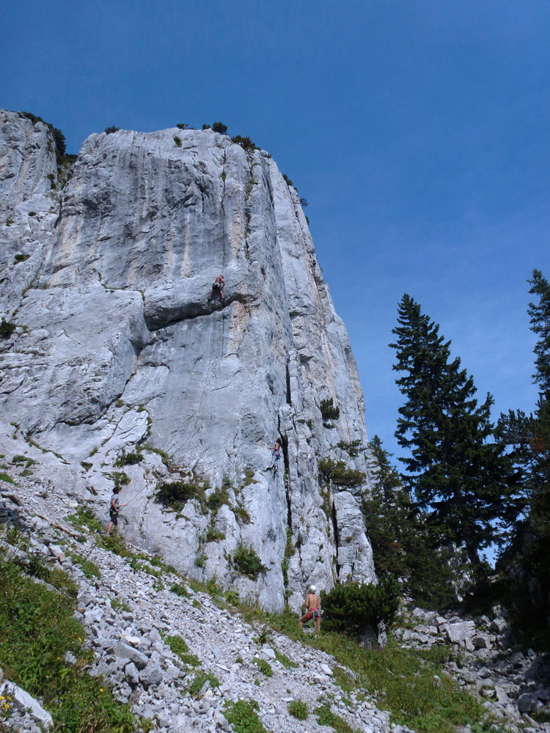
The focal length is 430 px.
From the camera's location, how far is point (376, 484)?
32.2 metres

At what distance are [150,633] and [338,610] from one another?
8550mm

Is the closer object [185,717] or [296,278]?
[185,717]

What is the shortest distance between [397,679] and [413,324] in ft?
81.2

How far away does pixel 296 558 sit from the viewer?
19500mm

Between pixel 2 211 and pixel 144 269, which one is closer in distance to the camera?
pixel 144 269

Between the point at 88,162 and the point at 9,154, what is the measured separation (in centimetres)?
1245

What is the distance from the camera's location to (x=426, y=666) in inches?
570

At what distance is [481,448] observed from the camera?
78.3 ft

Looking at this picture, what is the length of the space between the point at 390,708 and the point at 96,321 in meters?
23.2

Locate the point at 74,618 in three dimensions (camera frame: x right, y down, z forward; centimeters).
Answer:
(-368, 463, 791)

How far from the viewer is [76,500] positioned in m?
16.6

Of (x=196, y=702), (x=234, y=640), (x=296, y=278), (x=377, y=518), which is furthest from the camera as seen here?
(x=296, y=278)

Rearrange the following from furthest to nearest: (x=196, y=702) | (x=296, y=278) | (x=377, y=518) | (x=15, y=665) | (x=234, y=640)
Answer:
(x=296, y=278) → (x=377, y=518) → (x=234, y=640) → (x=196, y=702) → (x=15, y=665)

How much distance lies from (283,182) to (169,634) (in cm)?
5444

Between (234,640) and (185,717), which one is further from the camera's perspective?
(234,640)

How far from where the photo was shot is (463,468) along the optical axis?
24281mm

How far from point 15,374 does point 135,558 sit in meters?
14.4

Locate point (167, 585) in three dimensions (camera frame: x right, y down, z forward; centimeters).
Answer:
(-314, 639, 1258)

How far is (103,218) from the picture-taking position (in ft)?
104

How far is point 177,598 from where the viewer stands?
1185cm

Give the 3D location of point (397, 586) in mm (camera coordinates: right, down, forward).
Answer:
(5902, 10588, 20703)

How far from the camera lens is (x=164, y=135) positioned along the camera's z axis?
126ft
